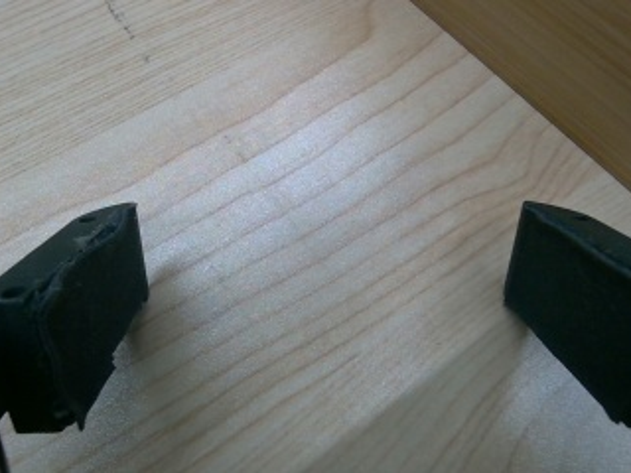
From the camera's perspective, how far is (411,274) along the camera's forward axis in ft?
0.331

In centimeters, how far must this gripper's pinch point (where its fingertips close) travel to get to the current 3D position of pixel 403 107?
4.4

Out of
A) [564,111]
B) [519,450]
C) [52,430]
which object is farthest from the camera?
[564,111]

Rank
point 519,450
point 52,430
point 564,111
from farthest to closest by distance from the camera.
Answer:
point 564,111 > point 519,450 > point 52,430

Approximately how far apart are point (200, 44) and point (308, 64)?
0.110ft

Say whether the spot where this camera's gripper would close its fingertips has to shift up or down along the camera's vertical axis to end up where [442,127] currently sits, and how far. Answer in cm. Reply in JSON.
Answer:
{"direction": "up", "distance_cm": 3.2}

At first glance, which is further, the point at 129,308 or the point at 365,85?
the point at 365,85

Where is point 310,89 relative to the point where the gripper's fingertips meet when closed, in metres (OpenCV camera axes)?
(-0.007, -0.044, 0.010)

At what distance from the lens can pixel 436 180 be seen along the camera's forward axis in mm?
112

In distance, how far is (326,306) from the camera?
3.81 inches

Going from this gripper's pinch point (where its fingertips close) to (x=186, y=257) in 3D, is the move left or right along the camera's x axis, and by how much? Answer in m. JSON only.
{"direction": "left", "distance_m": 0.036}

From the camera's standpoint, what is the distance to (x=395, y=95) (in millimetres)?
123

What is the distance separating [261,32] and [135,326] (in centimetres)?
9.3

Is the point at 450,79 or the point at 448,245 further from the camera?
the point at 450,79

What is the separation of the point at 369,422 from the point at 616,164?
0.295ft

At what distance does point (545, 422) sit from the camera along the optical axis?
0.293 feet

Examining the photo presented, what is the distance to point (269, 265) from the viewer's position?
10.0 centimetres

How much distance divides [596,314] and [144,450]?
8.6 centimetres

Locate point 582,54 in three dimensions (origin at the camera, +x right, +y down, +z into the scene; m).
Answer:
(0.063, -0.043, 0.103)

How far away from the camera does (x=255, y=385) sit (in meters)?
0.089

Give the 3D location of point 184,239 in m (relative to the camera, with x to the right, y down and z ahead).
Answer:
(-0.032, 0.001, 0.102)

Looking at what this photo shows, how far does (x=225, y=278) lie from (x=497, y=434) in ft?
0.217

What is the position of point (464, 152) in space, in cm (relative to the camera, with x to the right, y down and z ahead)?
(4.0, -2.2, 11.6)

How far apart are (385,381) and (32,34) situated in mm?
142

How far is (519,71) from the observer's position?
120mm

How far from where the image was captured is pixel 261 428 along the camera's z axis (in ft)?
0.282

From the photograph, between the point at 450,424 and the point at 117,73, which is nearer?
the point at 450,424
